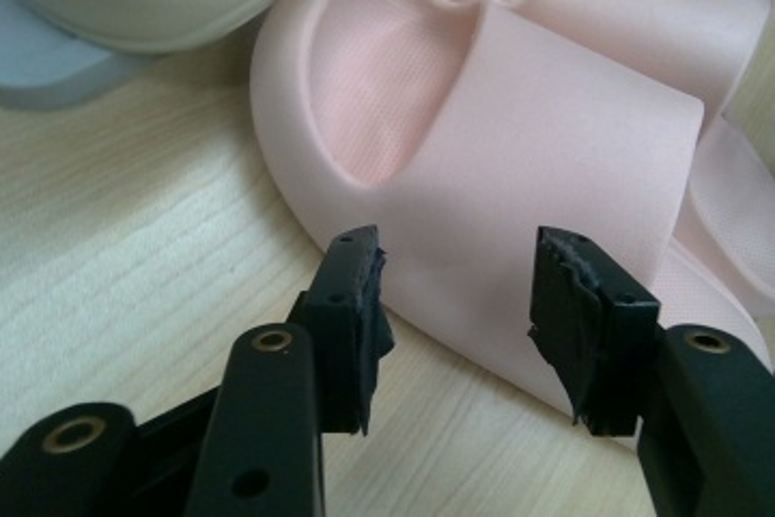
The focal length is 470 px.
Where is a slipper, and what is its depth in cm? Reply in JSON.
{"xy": [453, 130], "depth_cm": 12.9}
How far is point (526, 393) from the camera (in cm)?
18.4
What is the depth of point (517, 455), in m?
0.175
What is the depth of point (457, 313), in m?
0.150
